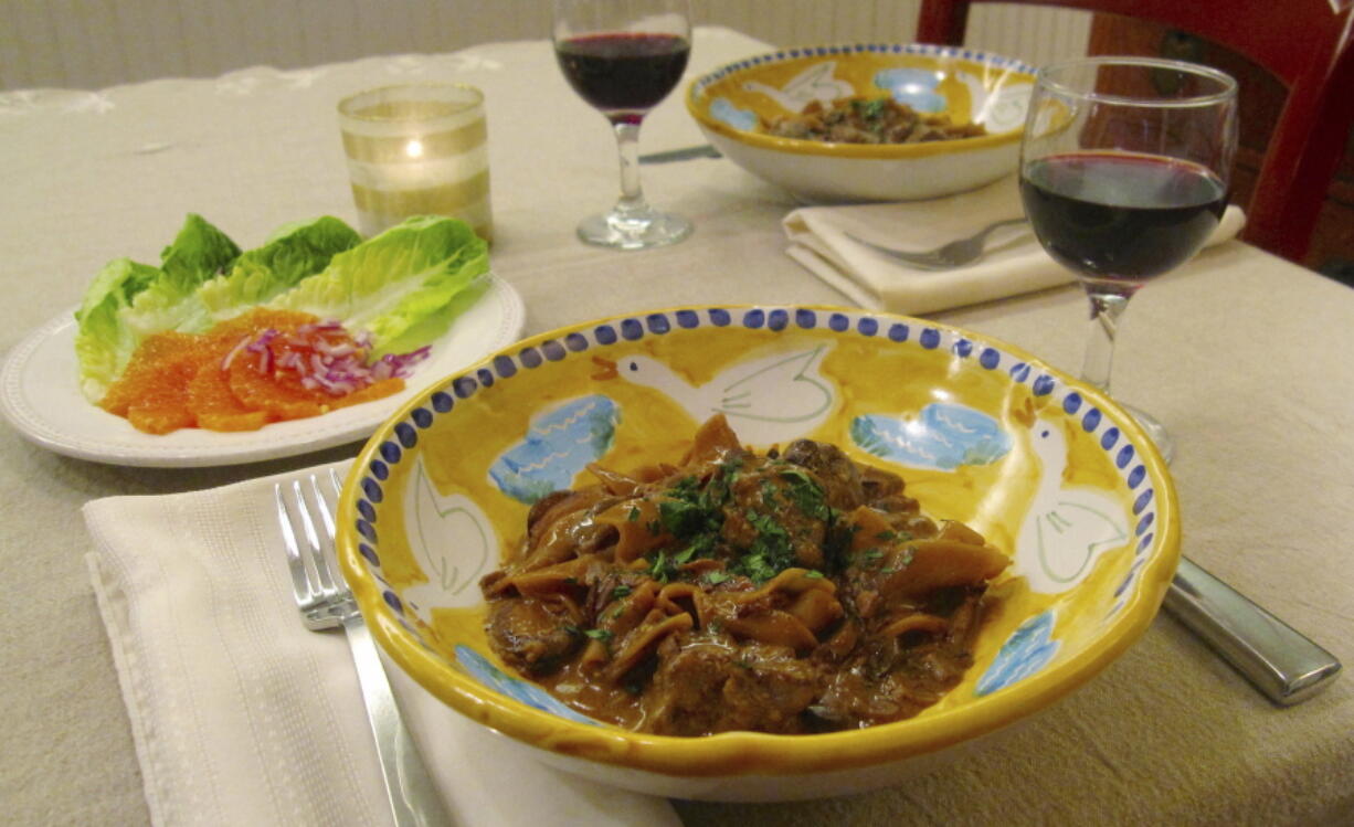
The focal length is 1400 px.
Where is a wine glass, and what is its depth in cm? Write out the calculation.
Location: (1125, 181)
Opposite edges: (1107, 393), (1136, 60)
Size in the image = sqrt((1136 - 1107)**2 + (393 - 60)**2) = 334 px
Real size ~ 11.2 cm
Distance from the camera = focal length * real size / size in the image = 1400 * 11.2 / 334 = 46.9 cm
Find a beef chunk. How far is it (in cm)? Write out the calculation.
Location: (730, 690)
Opposite edges: (645, 696), (818, 682)
Size in the image = sqrt((818 - 645)**2 + (696 - 682)**2) = 174 px
Real size ~ 4.4 cm
Distance from the camera = focal length * real size / size in the image = 1400 * 4.4 / 174 = 35.4 cm
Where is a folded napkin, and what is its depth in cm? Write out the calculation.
Location: (932, 233)
Opposite edges: (790, 253), (1240, 229)
Size in the image = sqrt((1240 - 790)**2 + (253 - 229)**2) = 451 px
Real size ~ 20.0 cm
Distance from the camera = focal length * real size / size in the image = 1400 * 20.0 / 451 = 62.1 cm
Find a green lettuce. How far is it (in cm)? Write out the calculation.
Location: (292, 279)
Opposite edges: (76, 311), (486, 263)
Size in the image = sqrt((486 - 76)**2 + (311 - 263)**2) = 413 px
Real size ~ 17.2 cm
Distance from the camera = focal length * real size / size in the image = 1400 * 17.2 / 413 = 58.3 cm
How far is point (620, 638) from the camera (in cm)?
37.2
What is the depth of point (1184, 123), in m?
0.453
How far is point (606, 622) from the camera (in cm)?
37.5
